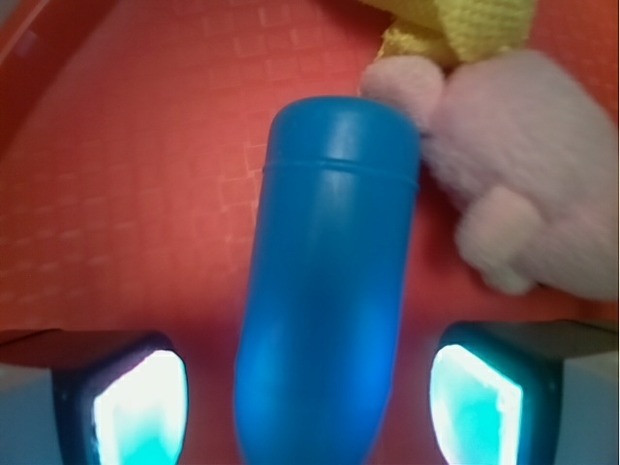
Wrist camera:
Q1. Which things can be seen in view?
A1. A blue cylindrical object, a pale pink plush toy, some yellow fabric, a red surface and two lit gripper fingers.

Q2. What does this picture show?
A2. A smooth blue cylindrical object lies on a red textured surface between two glowing gripper fingers, with a pale pink plush toy and a piece of yellow fabric nearby.

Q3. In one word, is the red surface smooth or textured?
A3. Textured

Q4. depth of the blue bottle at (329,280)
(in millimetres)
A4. about 63 mm

